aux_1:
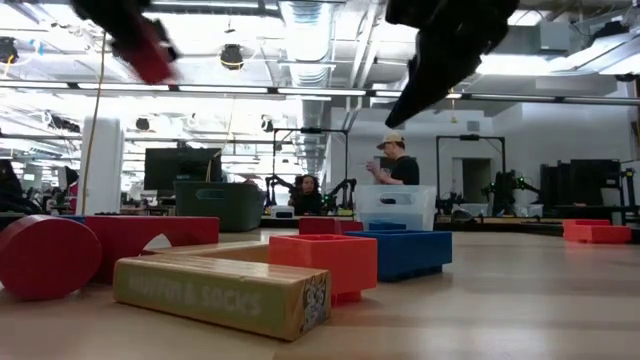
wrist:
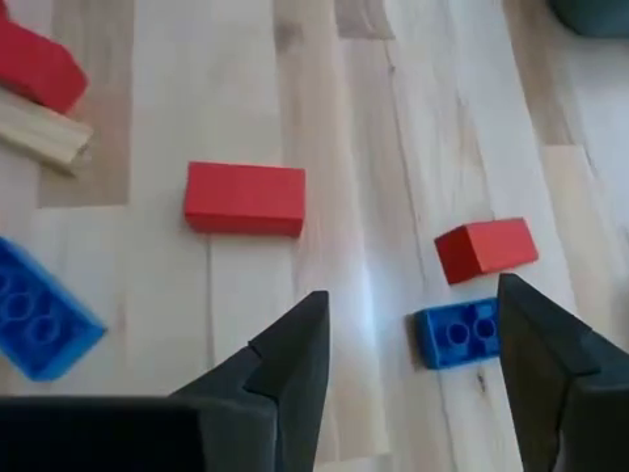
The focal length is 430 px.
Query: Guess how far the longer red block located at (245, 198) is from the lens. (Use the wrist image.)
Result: Approximately 22.0 centimeters
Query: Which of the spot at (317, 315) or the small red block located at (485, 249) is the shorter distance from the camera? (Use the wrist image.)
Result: The spot at (317, 315)
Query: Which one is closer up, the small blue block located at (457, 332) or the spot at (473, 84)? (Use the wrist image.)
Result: The small blue block located at (457, 332)
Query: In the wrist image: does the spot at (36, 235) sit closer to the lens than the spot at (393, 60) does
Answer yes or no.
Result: Yes
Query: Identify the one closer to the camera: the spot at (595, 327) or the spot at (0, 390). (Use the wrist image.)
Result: The spot at (0, 390)
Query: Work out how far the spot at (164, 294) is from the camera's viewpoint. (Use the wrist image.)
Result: Approximately 23.2 centimeters
